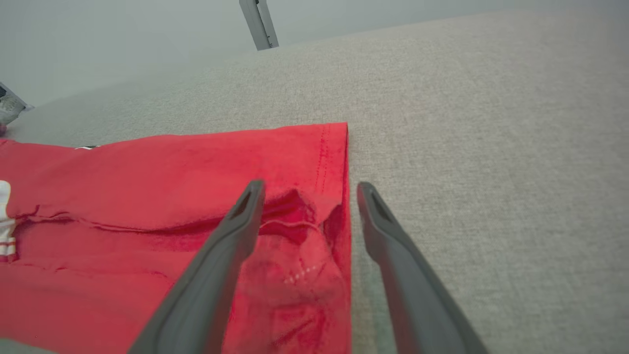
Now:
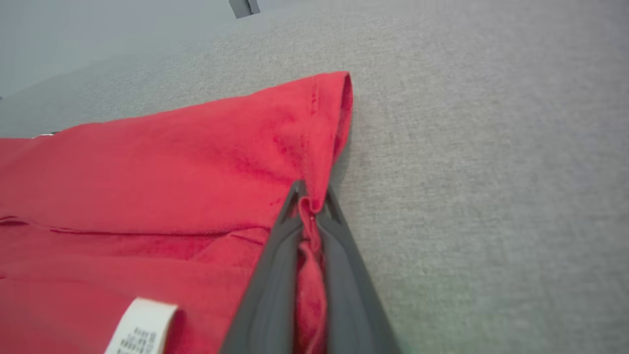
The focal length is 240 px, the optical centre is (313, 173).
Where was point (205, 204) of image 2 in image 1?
hidden
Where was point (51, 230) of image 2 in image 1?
[109, 227]
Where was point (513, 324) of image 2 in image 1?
[486, 308]
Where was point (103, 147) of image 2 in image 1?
[157, 160]
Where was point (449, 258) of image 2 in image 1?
[439, 258]
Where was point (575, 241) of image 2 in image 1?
[536, 248]
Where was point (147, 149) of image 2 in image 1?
[196, 163]
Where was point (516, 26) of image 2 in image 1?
[501, 74]
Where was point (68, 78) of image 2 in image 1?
[106, 95]
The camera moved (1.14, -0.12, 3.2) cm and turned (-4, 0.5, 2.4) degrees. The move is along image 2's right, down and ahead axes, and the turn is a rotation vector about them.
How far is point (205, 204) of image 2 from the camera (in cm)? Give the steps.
Match in image 1: hidden, so can't triangulate
Depth ≈ 11.6 cm
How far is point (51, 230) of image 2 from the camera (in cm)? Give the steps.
Match in image 1: (109, 227)
Lens distortion: too large to triangulate
Depth ≈ 13.5 cm
